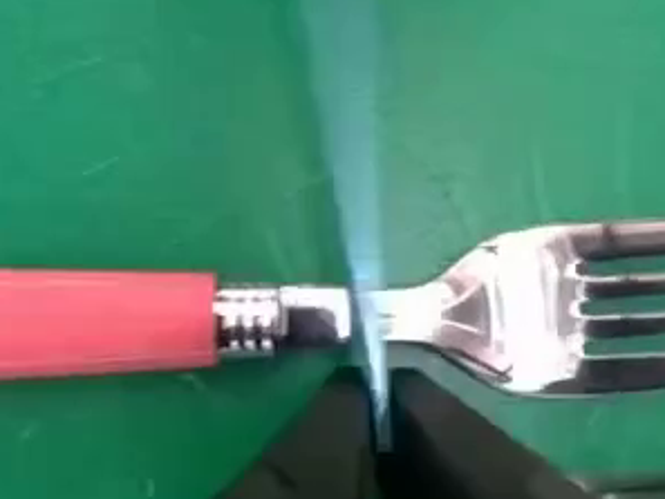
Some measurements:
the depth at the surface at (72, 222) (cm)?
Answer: About 10.8 centimetres
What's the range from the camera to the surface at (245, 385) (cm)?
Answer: About 10.8 centimetres
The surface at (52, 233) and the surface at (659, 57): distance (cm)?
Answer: About 10.2 centimetres
